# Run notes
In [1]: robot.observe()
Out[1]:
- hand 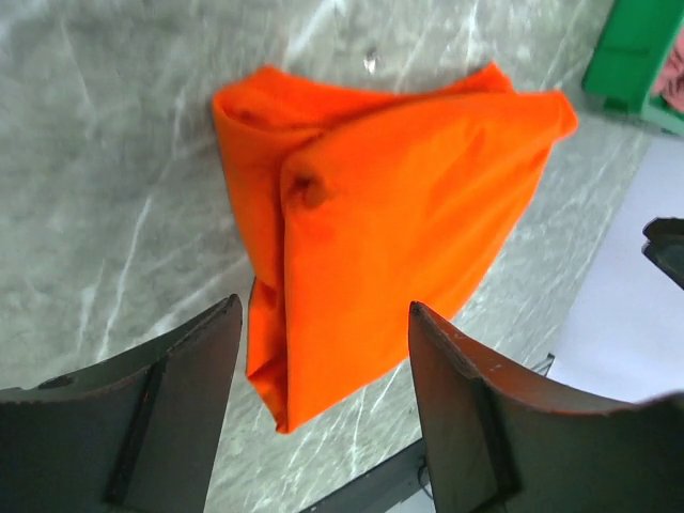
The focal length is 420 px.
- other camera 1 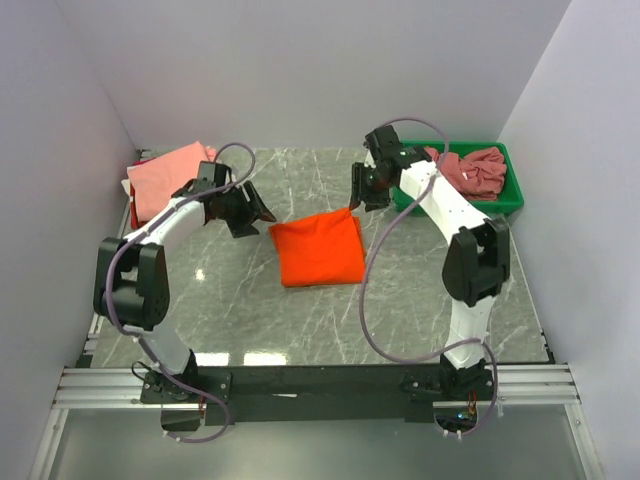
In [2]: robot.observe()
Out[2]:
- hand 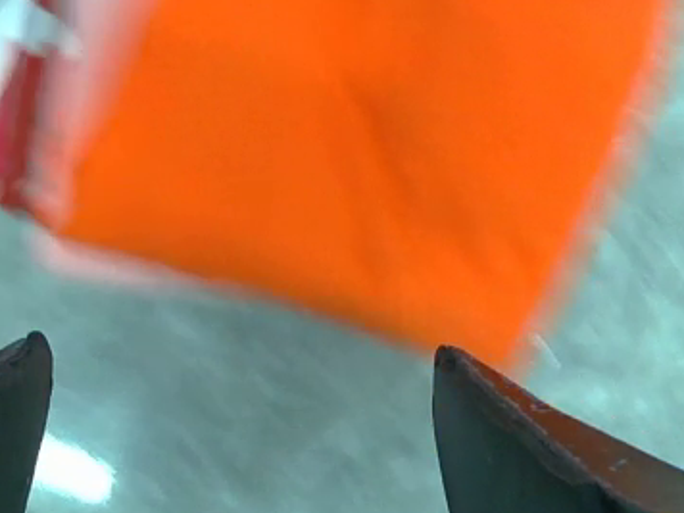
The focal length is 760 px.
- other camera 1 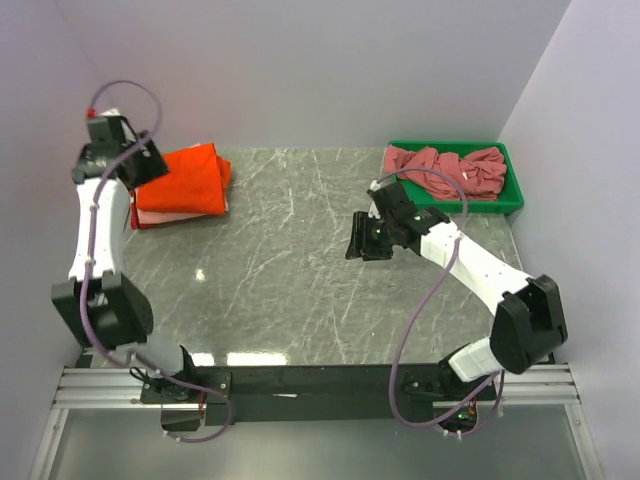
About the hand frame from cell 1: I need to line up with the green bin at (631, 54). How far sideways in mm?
Roughly 258mm right.

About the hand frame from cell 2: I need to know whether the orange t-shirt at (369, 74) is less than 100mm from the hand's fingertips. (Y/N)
N

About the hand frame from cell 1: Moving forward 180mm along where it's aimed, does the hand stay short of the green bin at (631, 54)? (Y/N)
Y

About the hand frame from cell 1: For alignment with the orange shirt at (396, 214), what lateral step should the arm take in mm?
Something like 36mm right.

